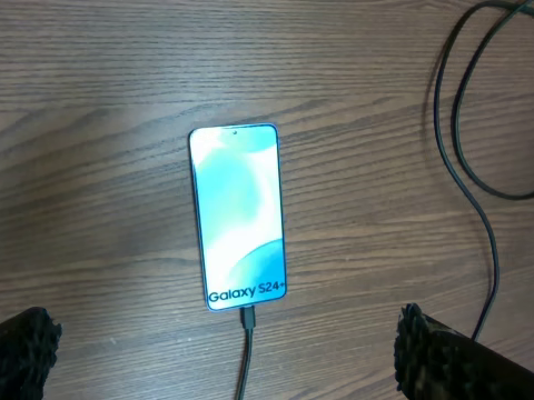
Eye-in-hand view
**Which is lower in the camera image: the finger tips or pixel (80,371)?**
pixel (80,371)

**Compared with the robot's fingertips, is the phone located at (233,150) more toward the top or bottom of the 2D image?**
top

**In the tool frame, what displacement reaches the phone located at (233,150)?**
right 0.3 centimeters, then down 2.3 centimeters, then forward 21.7 centimeters

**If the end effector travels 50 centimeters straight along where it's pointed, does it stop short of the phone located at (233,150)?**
no

